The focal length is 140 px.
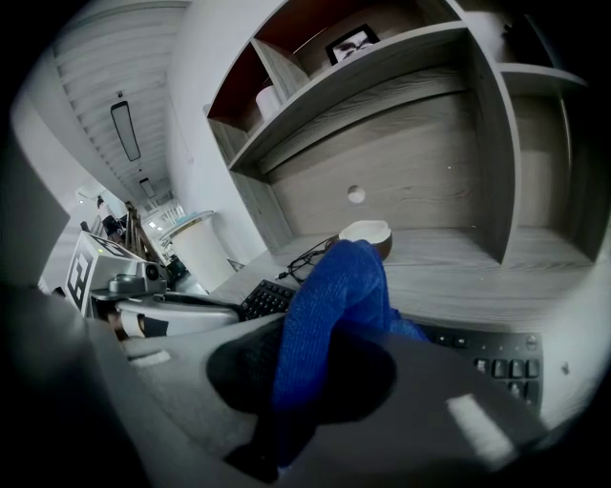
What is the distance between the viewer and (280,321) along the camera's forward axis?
0.271ft

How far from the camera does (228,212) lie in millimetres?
1076

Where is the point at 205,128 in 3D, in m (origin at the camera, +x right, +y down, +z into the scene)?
(-0.666, -0.762, 0.674)

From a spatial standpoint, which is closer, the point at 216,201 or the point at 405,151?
the point at 405,151

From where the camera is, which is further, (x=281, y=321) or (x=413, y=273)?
(x=413, y=273)

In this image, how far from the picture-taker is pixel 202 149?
32.45 inches

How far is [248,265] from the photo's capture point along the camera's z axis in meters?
0.528

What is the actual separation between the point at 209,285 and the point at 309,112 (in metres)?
1.293

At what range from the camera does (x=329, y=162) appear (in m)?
0.357

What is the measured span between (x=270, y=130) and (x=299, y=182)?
0.646ft

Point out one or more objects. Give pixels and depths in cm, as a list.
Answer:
- bright blue knitted cloth [333, 305]: 7.3 cm

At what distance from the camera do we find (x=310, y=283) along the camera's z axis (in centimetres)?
8.2

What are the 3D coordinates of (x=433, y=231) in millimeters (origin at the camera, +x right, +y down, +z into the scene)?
(294, -30, 271)

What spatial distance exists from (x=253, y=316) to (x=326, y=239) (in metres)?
0.313

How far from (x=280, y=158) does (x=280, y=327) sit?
1.565 feet

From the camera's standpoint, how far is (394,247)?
287 millimetres

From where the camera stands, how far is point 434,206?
256 millimetres

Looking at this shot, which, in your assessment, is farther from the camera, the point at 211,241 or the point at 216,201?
the point at 216,201
